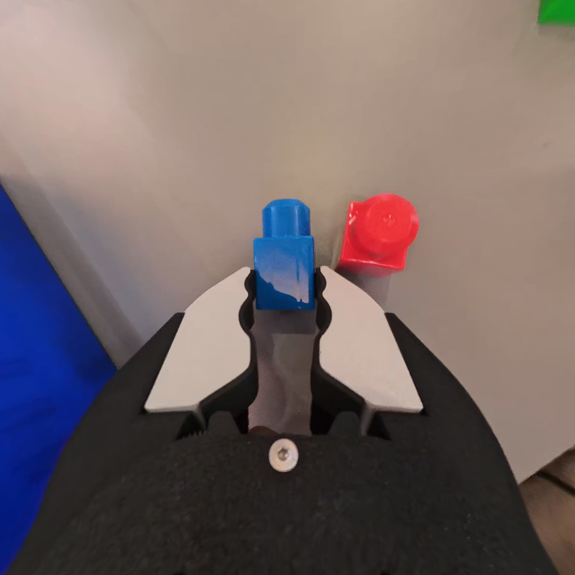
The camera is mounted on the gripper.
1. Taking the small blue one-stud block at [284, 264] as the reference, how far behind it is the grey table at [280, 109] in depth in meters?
0.05 metres
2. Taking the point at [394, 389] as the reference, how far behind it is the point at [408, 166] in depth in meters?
0.09 metres
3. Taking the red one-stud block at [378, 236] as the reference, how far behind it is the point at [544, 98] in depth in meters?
0.05 metres
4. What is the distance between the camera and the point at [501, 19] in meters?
0.16 metres
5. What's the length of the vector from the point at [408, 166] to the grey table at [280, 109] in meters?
0.10 metres
